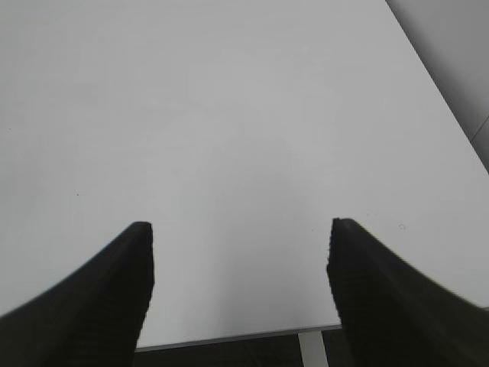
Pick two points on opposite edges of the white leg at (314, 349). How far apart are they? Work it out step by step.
Real size: about 2.0 cm
Endpoints: (301, 351), (324, 348)
Apparent size = sqrt((324 - 301)^2 + (351 - 348)^2) = 23 px
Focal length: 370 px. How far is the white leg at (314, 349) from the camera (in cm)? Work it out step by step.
Depth = focal length * real size / apparent size = 370 * 2.0 / 23 = 32.2 cm
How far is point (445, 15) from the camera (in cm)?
53.1
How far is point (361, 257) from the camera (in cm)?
9.3
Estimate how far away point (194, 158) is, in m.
0.430
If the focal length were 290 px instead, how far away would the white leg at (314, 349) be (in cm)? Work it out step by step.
Depth = focal length * real size / apparent size = 290 * 2.0 / 23 = 25.2 cm
